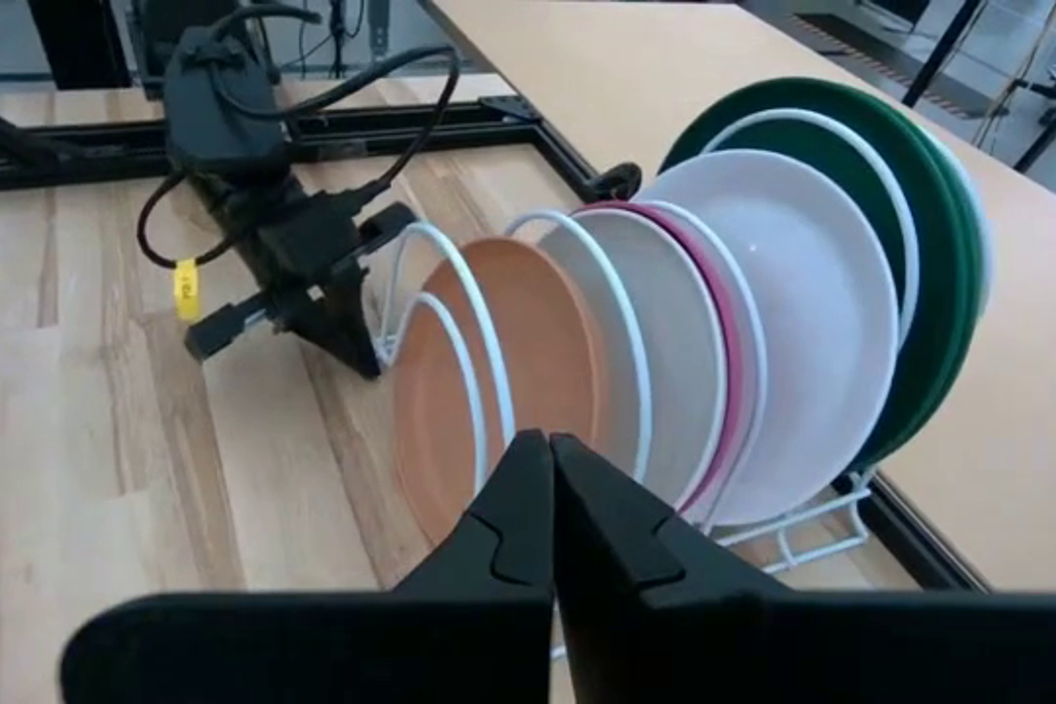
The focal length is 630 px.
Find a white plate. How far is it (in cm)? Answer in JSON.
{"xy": [791, 225], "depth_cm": 33.4}
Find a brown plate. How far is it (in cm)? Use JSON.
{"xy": [538, 311], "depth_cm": 34.8}
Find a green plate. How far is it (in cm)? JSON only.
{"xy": [935, 351], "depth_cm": 31.1}
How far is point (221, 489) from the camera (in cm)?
41.5
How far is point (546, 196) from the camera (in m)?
0.684
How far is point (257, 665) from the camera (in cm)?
3.5
